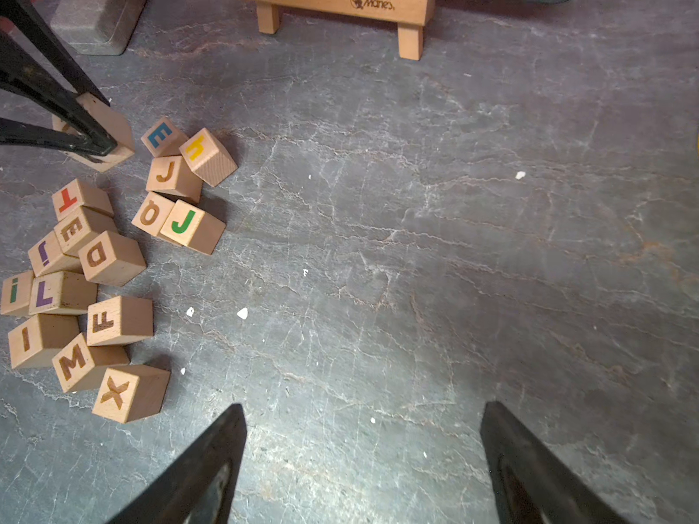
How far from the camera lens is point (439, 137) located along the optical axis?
242mm

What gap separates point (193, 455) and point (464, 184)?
225mm

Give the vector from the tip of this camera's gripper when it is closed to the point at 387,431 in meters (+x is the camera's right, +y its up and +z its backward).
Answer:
(0.022, -0.059, -0.105)

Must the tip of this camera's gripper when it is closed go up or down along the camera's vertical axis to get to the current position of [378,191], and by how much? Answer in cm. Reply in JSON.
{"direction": "up", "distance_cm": 10.4}

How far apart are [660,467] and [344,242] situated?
0.773ft

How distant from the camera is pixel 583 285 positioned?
195 mm

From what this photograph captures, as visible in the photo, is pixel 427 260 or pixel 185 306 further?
pixel 185 306

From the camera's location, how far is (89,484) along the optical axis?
237 millimetres

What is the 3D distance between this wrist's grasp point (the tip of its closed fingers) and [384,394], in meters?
0.119

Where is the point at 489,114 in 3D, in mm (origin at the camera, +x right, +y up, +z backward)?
(116, 114, -237)

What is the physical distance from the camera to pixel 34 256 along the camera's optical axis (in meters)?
0.264

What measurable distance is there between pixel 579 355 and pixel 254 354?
22.8 centimetres

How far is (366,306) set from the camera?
8.79 inches

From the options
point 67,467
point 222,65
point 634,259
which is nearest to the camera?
point 634,259

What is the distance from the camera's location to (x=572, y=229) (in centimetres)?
20.4

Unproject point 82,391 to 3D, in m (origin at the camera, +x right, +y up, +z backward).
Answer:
(-0.224, -0.101, -0.257)

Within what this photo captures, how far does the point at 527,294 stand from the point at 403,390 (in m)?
0.107

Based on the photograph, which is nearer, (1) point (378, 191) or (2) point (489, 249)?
(2) point (489, 249)

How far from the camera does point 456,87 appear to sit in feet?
0.818

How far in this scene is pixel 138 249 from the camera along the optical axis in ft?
0.904

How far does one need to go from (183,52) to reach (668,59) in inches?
17.80

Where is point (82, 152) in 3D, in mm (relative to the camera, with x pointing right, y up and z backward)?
(-169, 65, -191)

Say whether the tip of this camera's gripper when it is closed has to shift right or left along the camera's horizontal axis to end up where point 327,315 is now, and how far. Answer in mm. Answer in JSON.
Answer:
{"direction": "left", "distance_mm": 21}

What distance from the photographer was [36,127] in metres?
0.174

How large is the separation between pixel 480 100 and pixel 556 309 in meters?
0.167

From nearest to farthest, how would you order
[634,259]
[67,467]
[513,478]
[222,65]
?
[513,478], [634,259], [67,467], [222,65]

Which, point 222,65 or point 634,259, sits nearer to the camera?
point 634,259
